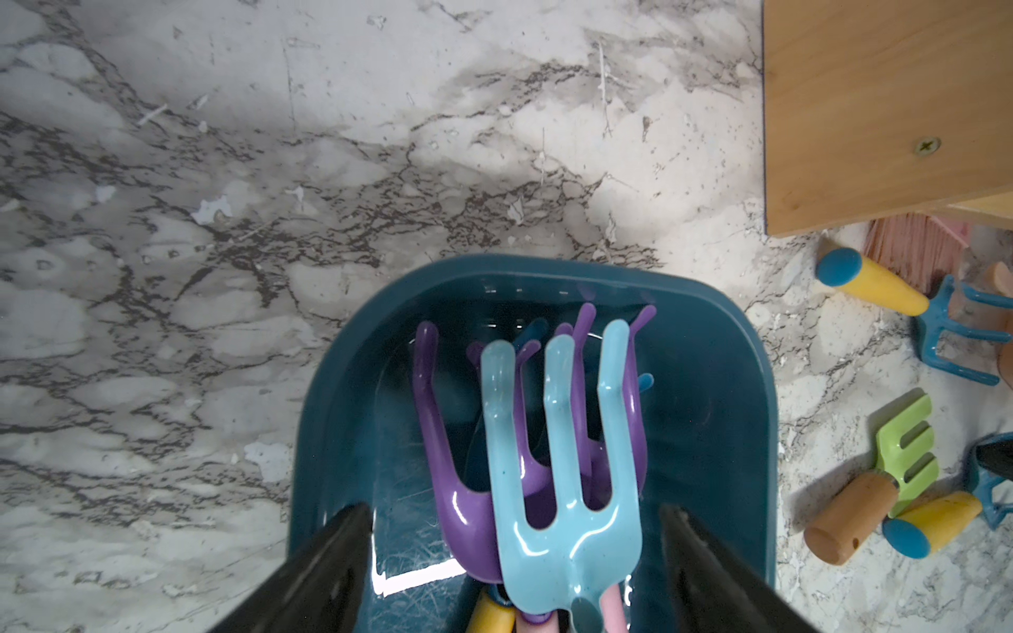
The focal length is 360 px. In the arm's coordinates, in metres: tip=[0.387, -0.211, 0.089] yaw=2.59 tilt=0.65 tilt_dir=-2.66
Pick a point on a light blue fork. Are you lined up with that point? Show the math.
Light blue fork: at (561, 563)
Going straight down, the gripper lands at: (495, 503)
Gap right in the picture ≈ 0.020 m
Gap up in the picture ≈ -0.019 m
Picture right, in the arm's axes = (cos(yaw), sin(yaw)) = (cos(2.59), sin(2.59)) = (-0.852, 0.524)
Picture up, in the arm's axes = (-sin(yaw), cos(yaw)) = (-0.524, -0.852)
Move = gap right × picture right + gap up × picture up = 0.020 × (-0.852, 0.524) + (-0.019) × (-0.524, -0.852) = (-0.007, 0.027) m
Target = tip + move = (0.387, -0.211) + (-0.007, 0.027) = (0.380, -0.184) m
Length of the move = √((-0.007)² + 0.027²) = 0.028 m
Lined up (within 0.02 m)? 0.028 ≥ 0.02, so no
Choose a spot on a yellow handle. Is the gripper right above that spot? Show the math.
Yellow handle: at (846, 269)
Going straight down, the gripper lands at: (495, 503)
Gap right in the picture ≈ 0.253 m
Gap up in the picture ≈ 0.092 m
Picture right, in the arm's axes = (cos(yaw), sin(yaw)) = (cos(2.59), sin(2.59)) = (-0.852, 0.524)
Picture up, in the arm's axes = (-sin(yaw), cos(yaw)) = (-0.524, -0.852)
Move = gap right × picture right + gap up × picture up = 0.253 × (-0.852, 0.524) + 0.092 × (-0.524, -0.852) = (-0.264, 0.054) m
Target = tip + move = (0.387, -0.211) + (-0.264, 0.054) = (0.123, -0.157) m
Length of the move = √((-0.264)² + 0.054²) = 0.269 m
Lined up (within 0.02 m)? 0.269 ≥ 0.02, so no
